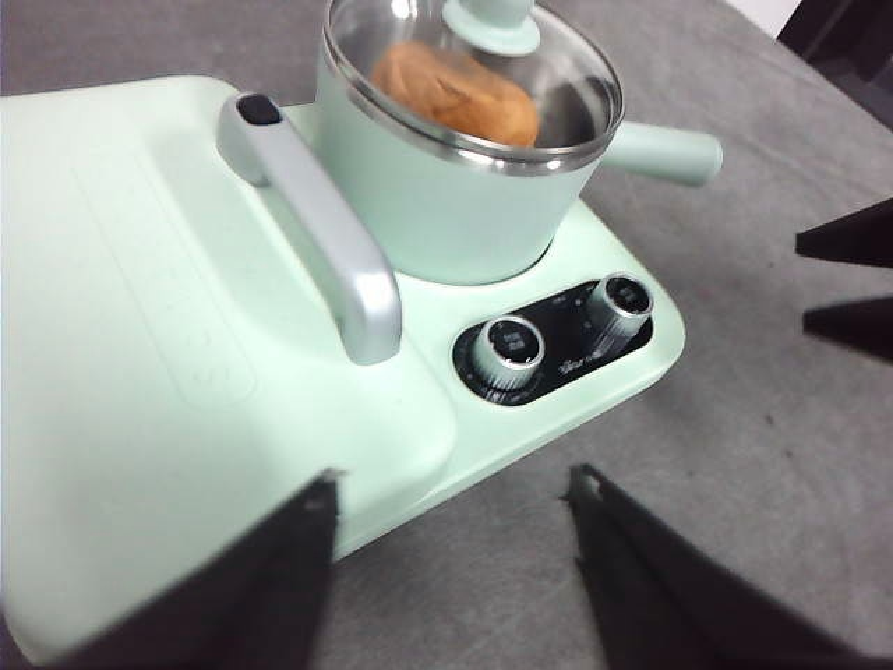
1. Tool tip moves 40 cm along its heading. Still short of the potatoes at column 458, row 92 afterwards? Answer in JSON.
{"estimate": false}
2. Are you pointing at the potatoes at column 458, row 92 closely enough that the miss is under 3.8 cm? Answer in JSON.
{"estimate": false}
